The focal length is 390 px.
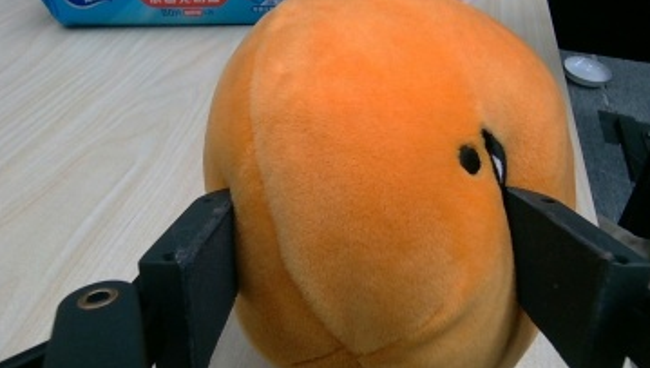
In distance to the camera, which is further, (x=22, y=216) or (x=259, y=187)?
(x=22, y=216)

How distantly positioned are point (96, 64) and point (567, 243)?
0.941 feet

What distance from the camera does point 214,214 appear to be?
7.8 cm

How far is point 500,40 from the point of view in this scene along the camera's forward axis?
0.301 feet

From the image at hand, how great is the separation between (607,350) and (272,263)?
61 millimetres

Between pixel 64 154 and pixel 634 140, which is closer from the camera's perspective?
pixel 64 154

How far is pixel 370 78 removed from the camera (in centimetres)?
7.5

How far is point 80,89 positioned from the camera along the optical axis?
0.243 meters

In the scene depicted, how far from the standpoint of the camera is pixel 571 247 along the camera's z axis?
0.067 m

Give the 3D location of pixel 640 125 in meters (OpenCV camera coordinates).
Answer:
(1.029, -0.189, 1.243)

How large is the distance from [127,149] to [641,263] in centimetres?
21.7

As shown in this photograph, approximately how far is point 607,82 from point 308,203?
68.20 inches

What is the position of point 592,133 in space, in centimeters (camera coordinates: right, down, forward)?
(85.7, -16.2, 122.4)

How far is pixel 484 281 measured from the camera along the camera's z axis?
0.233ft

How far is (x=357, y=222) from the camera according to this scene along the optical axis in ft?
0.223

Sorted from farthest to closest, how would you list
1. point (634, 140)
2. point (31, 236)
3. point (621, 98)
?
point (621, 98)
point (634, 140)
point (31, 236)

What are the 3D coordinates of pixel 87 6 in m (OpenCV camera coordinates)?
(-0.163, -0.122, 0.274)

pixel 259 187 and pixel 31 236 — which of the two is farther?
pixel 31 236

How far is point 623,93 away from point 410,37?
169.0 cm

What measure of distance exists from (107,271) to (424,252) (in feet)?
0.472

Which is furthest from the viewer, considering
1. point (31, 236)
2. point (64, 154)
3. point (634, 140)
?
point (634, 140)

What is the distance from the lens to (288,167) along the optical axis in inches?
2.83

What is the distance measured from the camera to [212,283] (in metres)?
0.073
